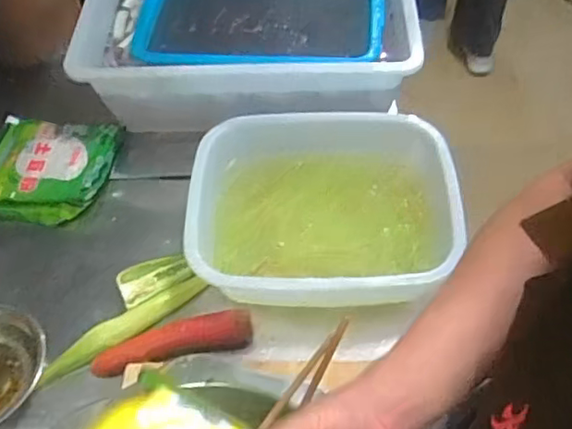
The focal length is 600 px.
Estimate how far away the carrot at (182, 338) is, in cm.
71.5
